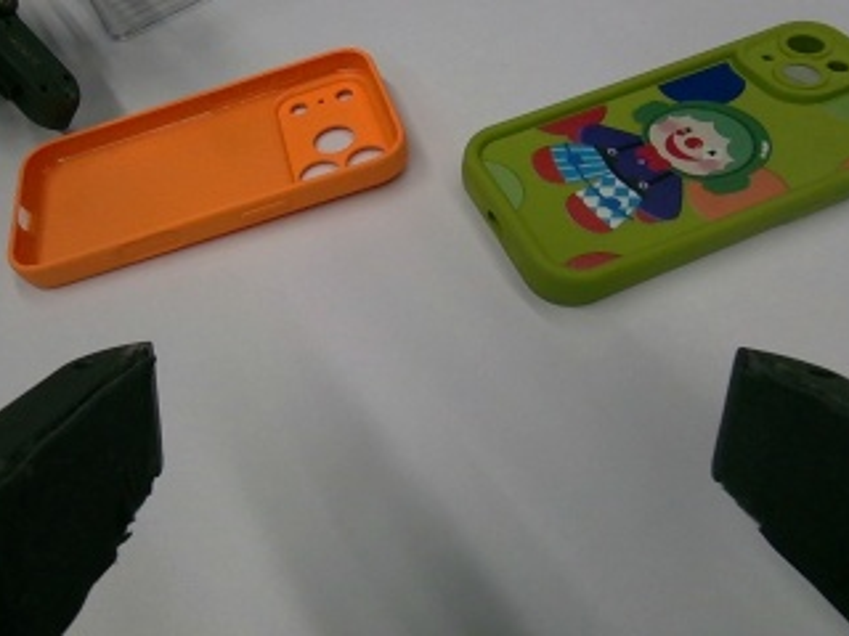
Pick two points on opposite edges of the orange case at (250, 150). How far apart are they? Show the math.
True size ~ 15.6 cm
Endpoints: (11, 228), (390, 106)
Size in pixels = sqrt((390 - 11)**2 + (228 - 106)**2) = 398 px
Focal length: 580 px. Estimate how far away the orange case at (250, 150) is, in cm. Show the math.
Depth = focal length * true size / size in pixels = 580 * 15.6 / 398 = 22.7 cm
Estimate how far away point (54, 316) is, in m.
0.208
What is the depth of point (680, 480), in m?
0.147
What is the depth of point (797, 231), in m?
0.180
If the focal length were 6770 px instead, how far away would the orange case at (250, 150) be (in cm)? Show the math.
Depth = focal length * true size / size in pixels = 6770 * 15.6 / 398 = 265.4 cm
